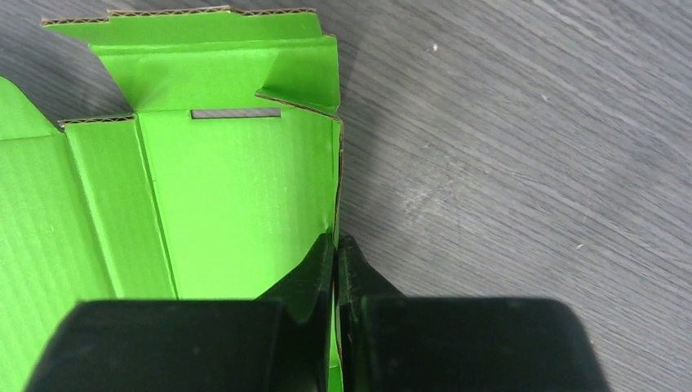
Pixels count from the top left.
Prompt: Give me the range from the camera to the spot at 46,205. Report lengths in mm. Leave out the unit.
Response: 126

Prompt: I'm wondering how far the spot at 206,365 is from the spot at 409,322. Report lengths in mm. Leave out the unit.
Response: 19

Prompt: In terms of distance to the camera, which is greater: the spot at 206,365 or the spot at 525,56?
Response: spot at 525,56

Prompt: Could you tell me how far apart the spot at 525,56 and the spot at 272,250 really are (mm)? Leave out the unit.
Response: 123

